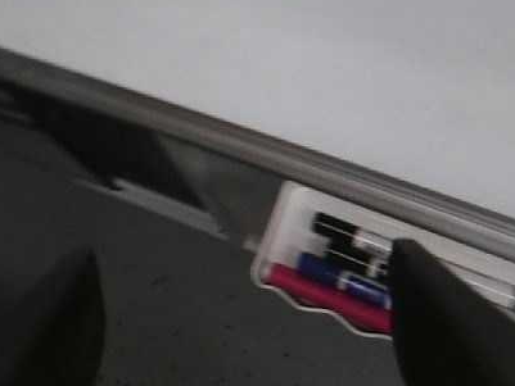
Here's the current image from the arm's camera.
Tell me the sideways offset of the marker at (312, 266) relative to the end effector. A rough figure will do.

From here, 0.05 meters to the right.

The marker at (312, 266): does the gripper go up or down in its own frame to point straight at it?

Go down.

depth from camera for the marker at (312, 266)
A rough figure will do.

Approximately 0.44 meters.

